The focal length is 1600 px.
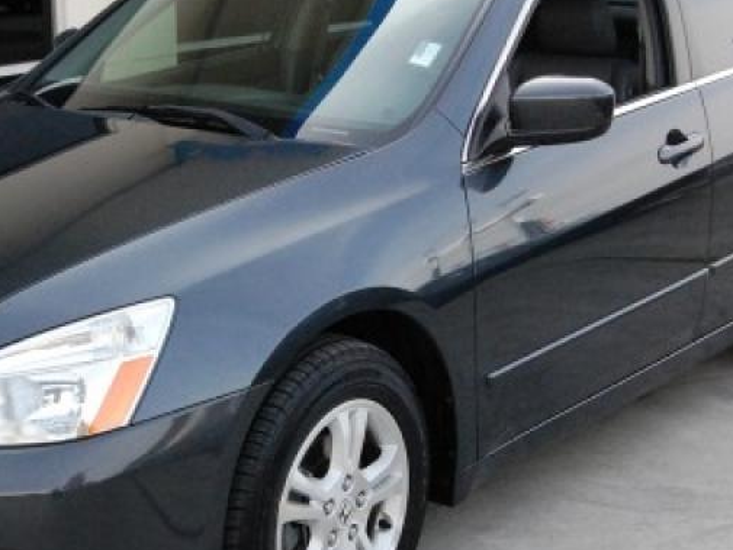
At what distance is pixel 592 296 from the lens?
13.7ft

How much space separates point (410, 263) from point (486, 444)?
22.8 inches

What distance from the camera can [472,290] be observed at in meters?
3.72

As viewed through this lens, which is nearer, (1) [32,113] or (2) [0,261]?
(2) [0,261]

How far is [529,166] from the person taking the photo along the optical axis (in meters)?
3.96

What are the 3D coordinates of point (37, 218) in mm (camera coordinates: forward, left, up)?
(3441, 717, 124)

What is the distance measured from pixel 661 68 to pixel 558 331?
3.21 feet

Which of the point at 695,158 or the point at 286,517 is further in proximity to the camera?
the point at 695,158

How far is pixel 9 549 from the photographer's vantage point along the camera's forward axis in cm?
292

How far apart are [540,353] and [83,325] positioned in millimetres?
1365

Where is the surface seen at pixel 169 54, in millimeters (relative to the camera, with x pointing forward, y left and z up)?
(4418, 548, 612)

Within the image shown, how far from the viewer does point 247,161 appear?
3.64 meters

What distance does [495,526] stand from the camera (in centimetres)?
429

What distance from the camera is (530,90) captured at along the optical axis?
12.5 ft

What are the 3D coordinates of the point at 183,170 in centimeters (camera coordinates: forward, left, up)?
(362, 42, 24)

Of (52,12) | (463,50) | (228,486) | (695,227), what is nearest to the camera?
(228,486)

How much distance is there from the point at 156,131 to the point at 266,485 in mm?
1126

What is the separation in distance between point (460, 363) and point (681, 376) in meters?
1.67

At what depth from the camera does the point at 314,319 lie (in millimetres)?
3293

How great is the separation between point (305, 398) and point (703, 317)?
74.5 inches

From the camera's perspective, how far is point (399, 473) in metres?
3.59

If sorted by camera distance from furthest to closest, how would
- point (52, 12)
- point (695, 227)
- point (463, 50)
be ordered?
1. point (52, 12)
2. point (695, 227)
3. point (463, 50)

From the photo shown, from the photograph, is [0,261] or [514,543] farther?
[514,543]
